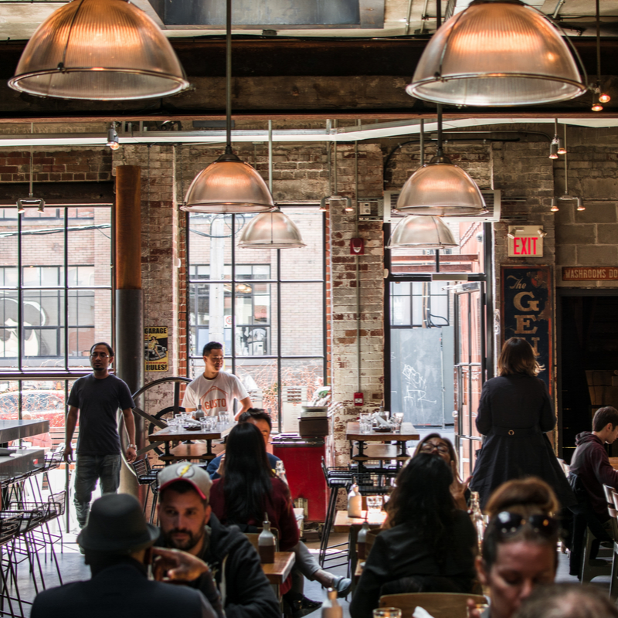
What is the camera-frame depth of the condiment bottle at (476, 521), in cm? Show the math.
Edge pixels: (471, 491), (479, 551)
Physical size across the line of sight ≈ 29.3 cm
Size in the image = √((479 − 471)² + (551 − 491)²) = 61 px
Focal length ≈ 780 px
Depth = focal length × physical size ÷ size in the image = 780 × 29.3 ÷ 61 = 374.7 cm
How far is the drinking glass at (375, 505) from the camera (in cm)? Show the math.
Edge pixels: (374, 495), (374, 513)
Physical size across the line of sight ≈ 11.0 cm
Size in the image = 513 − 495 = 18 px
Depth = focal length × physical size ÷ size in the image = 780 × 11.0 ÷ 18 = 476.7 cm
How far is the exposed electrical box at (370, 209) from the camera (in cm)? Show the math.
Edge pixels: (357, 209), (383, 209)
Physical size across the line of sight ≈ 25.1 cm
Size in the image = 383 − 357 = 26 px
Depth = focal length × physical size ÷ size in the image = 780 × 25.1 ÷ 26 = 753.0 cm
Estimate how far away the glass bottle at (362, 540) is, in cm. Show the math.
Edge pixels: (365, 520), (359, 559)
Physical size across the line of sight ≈ 19.2 cm
Size in the image = √((365 − 359)² + (559 − 520)²) = 39 px
Depth = focal length × physical size ÷ size in the image = 780 × 19.2 ÷ 39 = 384.0 cm
